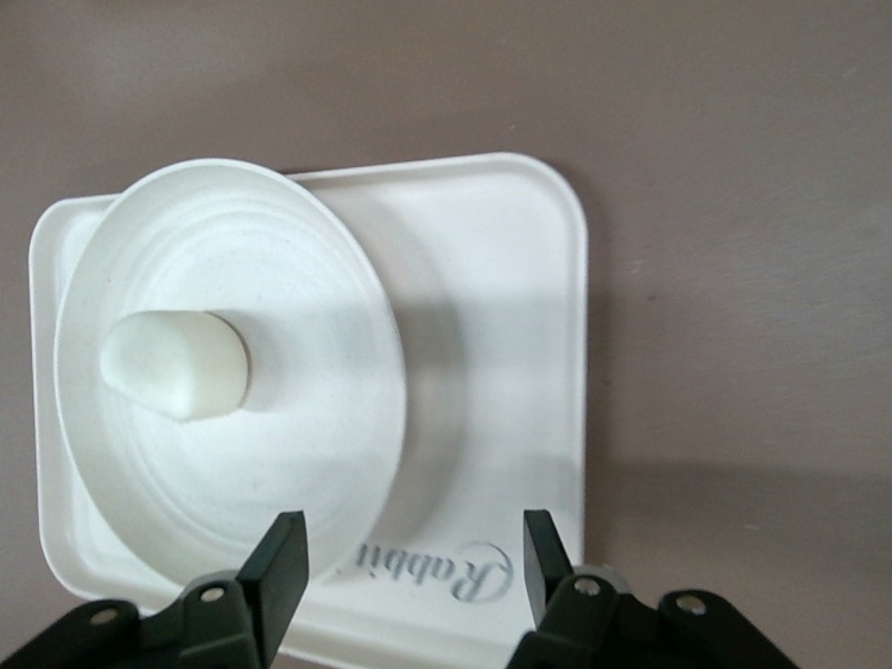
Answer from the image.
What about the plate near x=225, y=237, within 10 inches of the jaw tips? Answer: Yes
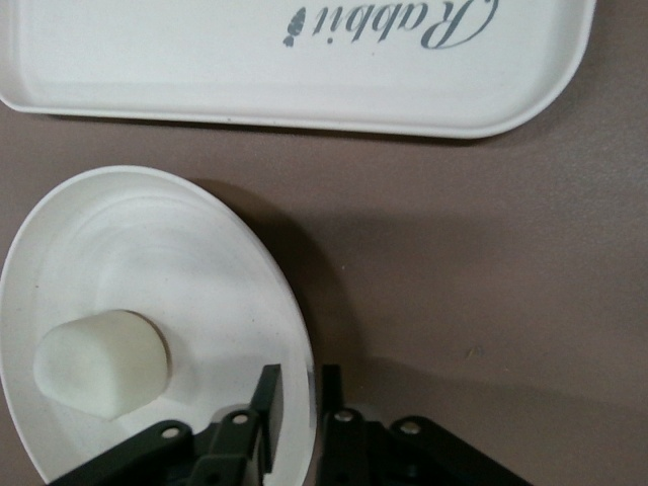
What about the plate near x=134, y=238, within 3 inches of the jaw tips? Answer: No
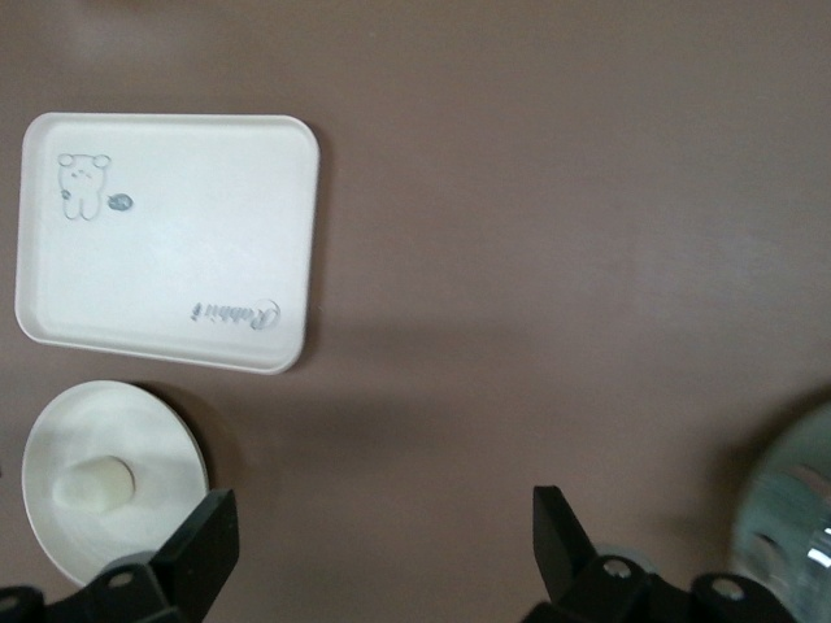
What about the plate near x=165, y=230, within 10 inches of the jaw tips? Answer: No
